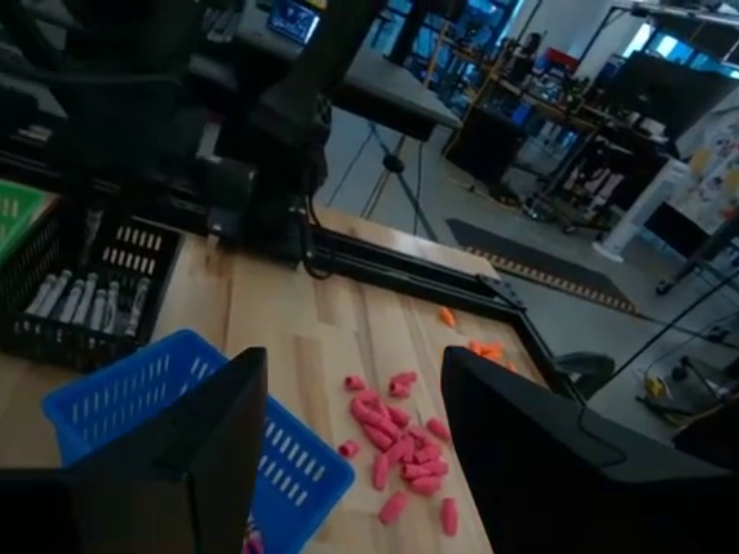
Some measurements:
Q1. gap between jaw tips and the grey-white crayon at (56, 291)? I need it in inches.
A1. Around 14.2 inches.

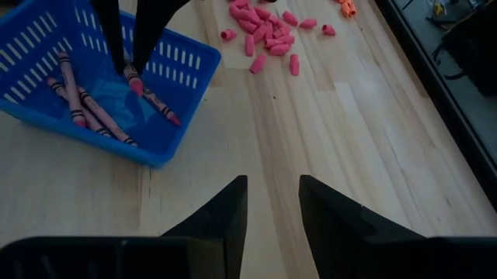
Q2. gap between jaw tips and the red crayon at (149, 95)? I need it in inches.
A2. Around 6.9 inches.

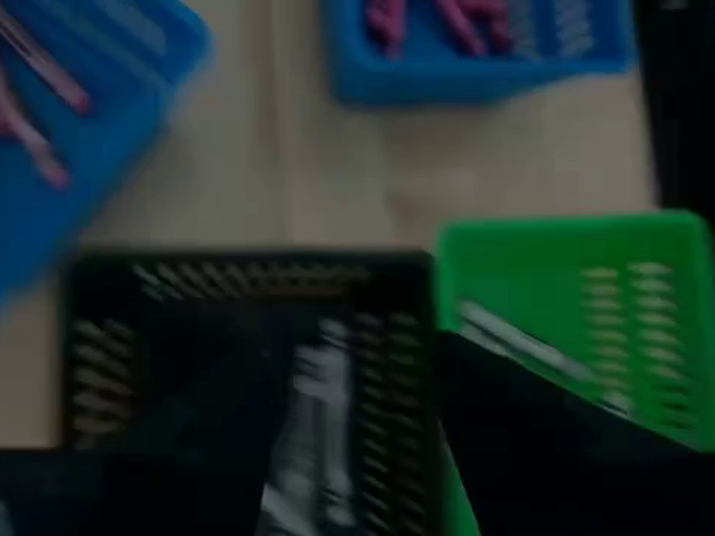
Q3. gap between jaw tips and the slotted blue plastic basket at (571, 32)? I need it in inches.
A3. Around 7.0 inches.

